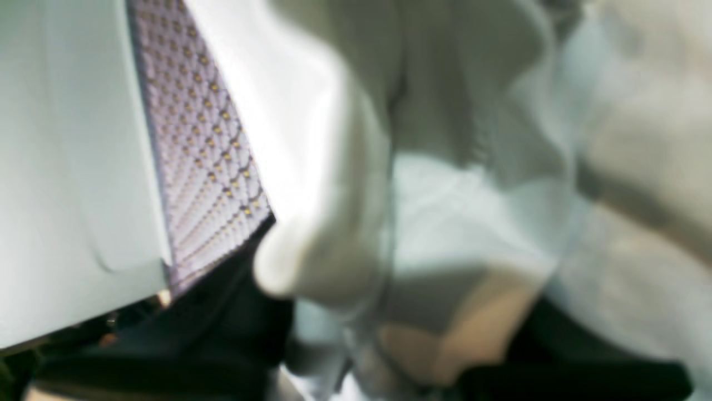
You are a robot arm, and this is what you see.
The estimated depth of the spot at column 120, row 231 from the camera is 74.7cm.
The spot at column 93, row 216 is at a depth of 70.9cm.
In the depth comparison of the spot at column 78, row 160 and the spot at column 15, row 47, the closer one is the spot at column 15, row 47.
